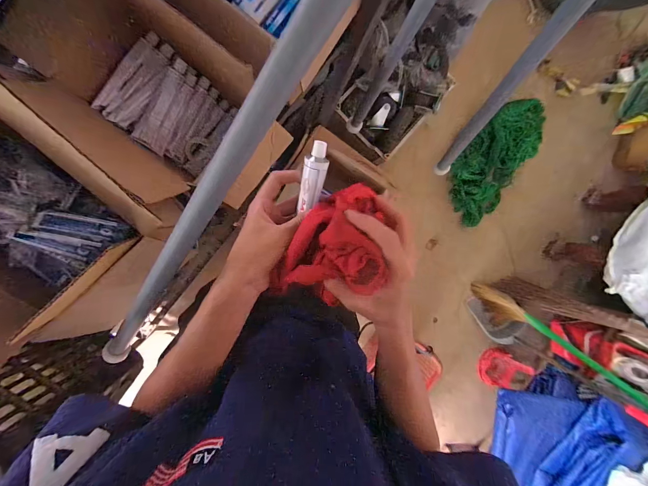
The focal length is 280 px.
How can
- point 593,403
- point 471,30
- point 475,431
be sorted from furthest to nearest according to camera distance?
point 475,431 → point 471,30 → point 593,403

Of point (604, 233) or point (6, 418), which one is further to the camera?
point (604, 233)

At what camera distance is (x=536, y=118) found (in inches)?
50.31

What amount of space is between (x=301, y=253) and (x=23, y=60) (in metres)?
0.45

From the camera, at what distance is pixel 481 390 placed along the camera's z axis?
1569 millimetres

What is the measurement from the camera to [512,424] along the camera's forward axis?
1.10 metres

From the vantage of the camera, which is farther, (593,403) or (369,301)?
(593,403)

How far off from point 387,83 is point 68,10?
980 mm

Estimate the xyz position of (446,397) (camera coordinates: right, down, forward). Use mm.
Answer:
(730, 920, 1693)

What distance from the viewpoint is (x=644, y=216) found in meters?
1.13

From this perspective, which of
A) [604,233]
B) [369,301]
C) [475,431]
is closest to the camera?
[369,301]

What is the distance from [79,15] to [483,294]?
1752 mm

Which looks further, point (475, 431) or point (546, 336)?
point (475, 431)

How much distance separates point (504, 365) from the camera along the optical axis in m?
1.54

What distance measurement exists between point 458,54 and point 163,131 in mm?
1289

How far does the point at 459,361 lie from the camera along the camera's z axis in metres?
1.61

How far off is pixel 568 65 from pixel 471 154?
25.96 inches

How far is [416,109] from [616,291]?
3.504 ft

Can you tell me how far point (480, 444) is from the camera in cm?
158.5

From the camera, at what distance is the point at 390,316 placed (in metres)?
0.30

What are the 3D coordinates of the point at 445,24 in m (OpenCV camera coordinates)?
(0.496, -0.891, 1.158)

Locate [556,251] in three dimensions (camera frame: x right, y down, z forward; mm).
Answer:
(1168, 45, 1431)

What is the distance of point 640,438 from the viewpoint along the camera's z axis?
0.97 meters
